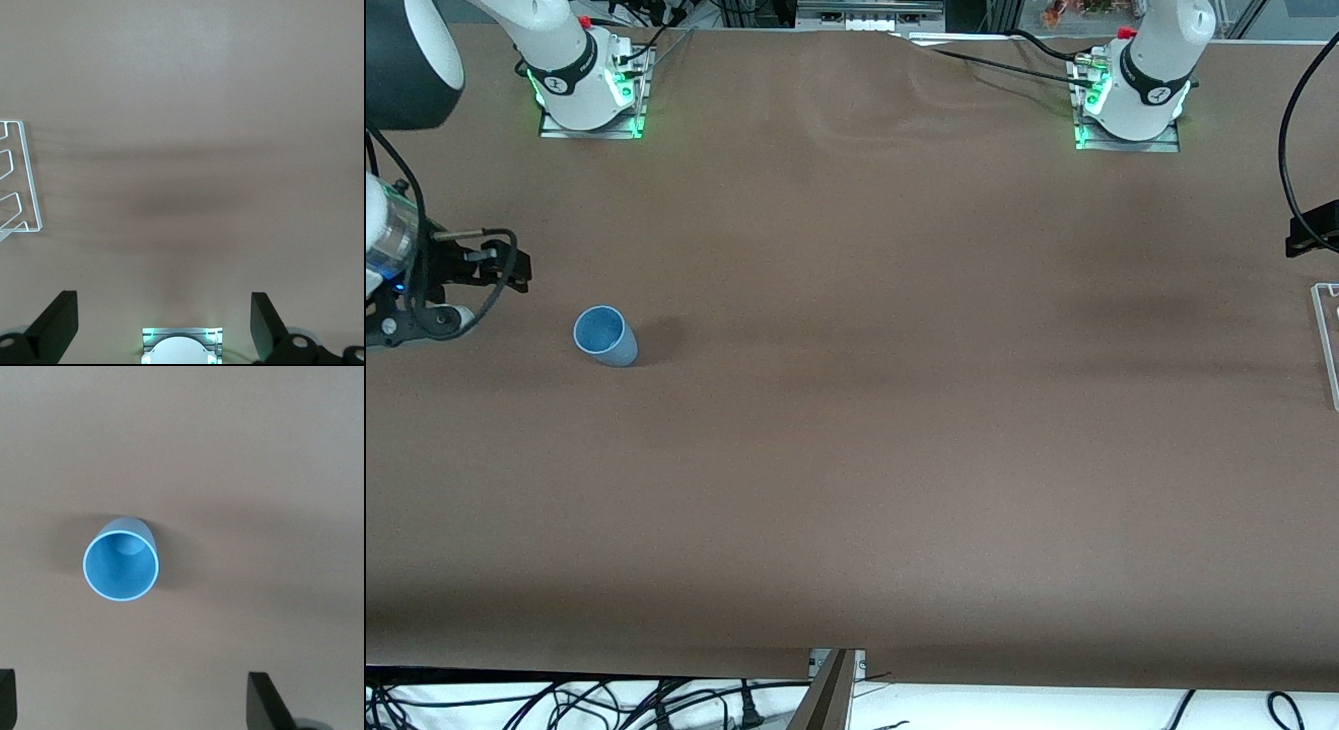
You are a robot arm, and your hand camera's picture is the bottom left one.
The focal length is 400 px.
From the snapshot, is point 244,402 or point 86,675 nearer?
point 244,402

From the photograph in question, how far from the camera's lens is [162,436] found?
0.463 meters

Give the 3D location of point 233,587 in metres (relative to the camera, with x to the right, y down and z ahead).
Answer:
(0.068, 0.052, 0.532)

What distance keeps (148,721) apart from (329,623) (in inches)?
11.86

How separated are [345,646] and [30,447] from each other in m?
0.496

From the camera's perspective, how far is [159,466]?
0.475 m

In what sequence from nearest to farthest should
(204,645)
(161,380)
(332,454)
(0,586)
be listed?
1. (161,380)
2. (332,454)
3. (0,586)
4. (204,645)

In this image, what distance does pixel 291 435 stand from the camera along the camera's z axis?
469mm

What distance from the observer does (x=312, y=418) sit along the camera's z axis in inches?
18.27

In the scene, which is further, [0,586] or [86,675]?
[86,675]

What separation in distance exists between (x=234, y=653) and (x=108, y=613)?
185 mm

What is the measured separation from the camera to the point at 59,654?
0.556m

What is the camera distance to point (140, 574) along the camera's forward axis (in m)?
0.469

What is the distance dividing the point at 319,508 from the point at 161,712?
36.9cm

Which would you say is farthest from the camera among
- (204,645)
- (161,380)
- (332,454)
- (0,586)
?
(204,645)

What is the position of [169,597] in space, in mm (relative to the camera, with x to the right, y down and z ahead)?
(-18, 66, 533)

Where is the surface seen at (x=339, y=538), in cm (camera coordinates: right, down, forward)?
(20.0, -1.3, 51.5)

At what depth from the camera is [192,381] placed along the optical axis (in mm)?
444

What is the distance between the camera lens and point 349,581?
0.536 m

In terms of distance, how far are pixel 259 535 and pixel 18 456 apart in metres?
0.312

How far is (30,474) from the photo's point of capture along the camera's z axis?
47.0 cm

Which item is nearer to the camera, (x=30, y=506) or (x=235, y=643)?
(x=30, y=506)

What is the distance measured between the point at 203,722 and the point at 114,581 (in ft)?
0.960
